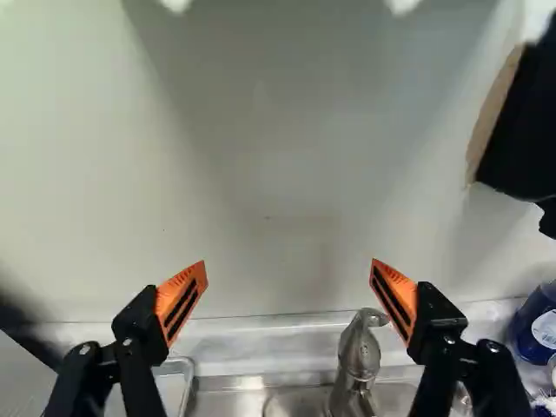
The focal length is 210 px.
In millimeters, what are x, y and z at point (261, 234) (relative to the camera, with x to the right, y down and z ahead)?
(-34, 23, 281)

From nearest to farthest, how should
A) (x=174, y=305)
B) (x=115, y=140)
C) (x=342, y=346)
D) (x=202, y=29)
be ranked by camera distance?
1. (x=174, y=305)
2. (x=202, y=29)
3. (x=115, y=140)
4. (x=342, y=346)

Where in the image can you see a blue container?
[526, 328]

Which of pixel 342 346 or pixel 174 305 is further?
pixel 342 346

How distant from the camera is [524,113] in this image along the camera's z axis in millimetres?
191

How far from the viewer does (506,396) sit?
7.9 cm

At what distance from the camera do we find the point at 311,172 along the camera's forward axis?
236 mm

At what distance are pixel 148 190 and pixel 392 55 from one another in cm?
28.3

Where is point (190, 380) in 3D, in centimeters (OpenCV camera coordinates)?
(-16.8, 28.1, 35.8)

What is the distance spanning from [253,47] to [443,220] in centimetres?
30.0

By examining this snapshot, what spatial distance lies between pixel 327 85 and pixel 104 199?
278mm

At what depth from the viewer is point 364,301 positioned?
0.366 metres

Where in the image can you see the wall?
(260, 155)

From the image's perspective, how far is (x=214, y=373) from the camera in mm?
382

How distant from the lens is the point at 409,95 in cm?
19.8

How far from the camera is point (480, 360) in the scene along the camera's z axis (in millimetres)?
98

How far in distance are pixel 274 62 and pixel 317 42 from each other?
39mm

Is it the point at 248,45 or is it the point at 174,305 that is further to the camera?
the point at 248,45

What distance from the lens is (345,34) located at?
0.561 ft
